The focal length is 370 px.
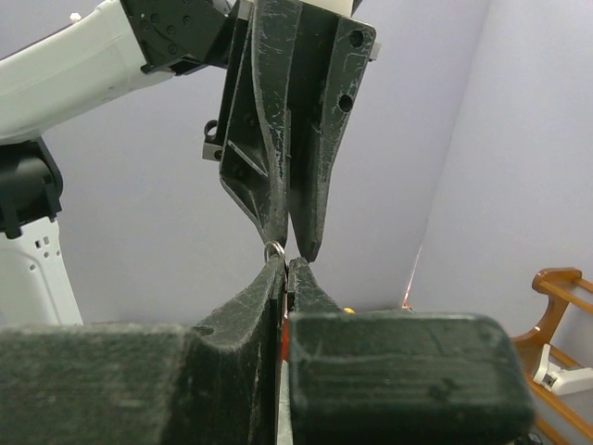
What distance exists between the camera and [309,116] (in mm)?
187

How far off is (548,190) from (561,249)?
11.1 cm

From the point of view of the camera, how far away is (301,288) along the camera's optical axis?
0.105 meters

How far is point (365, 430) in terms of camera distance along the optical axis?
29mm

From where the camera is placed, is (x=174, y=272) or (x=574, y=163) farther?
(x=174, y=272)

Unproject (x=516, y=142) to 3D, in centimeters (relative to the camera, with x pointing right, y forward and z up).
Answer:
(43.0, 72.8, 15.6)

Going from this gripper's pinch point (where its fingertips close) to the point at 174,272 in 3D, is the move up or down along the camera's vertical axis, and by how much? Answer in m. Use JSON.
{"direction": "down", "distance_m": 0.090}

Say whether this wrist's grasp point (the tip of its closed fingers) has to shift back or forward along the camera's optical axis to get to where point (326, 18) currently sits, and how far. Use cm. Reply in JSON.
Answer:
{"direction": "forward", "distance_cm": 2.9}

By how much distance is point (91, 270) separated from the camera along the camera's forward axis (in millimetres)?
684

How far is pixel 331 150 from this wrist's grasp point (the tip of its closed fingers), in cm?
5.9

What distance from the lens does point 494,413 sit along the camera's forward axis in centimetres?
2.9

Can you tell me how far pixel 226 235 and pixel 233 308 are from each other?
681mm

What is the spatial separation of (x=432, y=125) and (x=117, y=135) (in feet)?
2.179

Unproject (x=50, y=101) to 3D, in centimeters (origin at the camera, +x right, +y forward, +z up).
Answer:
(-20.6, 29.4, 9.6)

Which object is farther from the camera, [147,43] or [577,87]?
[577,87]

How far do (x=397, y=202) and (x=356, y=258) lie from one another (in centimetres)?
17.0

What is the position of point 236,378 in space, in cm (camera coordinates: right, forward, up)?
(-0.9, 4.9, -2.2)

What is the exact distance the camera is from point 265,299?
0.097 m

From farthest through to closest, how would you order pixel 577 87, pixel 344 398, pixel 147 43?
1. pixel 577 87
2. pixel 147 43
3. pixel 344 398

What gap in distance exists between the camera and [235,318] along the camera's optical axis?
0.275ft

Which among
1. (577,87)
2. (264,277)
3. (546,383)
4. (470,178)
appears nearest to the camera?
(264,277)

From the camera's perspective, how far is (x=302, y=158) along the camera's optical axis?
18.5cm

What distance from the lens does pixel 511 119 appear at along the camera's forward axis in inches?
29.00

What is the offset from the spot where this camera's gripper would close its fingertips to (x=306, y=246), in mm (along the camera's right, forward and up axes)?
(4, 16, 5)

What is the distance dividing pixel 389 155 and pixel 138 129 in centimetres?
52.6

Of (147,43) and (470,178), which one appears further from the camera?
(470,178)

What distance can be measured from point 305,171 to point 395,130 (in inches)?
27.22
